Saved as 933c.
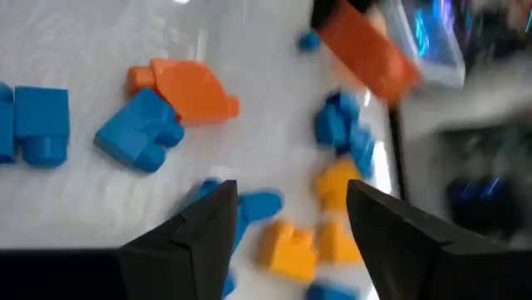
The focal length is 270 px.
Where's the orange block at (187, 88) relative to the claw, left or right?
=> Left
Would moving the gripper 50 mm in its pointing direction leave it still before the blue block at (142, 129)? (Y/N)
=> Y
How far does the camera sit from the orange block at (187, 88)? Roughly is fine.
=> 280 mm
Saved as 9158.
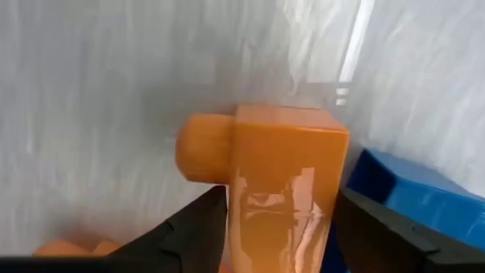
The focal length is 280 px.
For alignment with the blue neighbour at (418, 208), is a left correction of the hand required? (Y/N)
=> N
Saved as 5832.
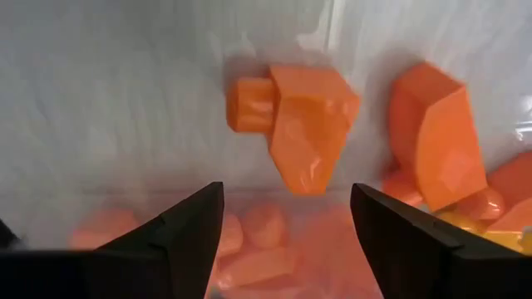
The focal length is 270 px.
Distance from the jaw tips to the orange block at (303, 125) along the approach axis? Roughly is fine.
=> 28 mm
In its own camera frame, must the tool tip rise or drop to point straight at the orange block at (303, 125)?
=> Up
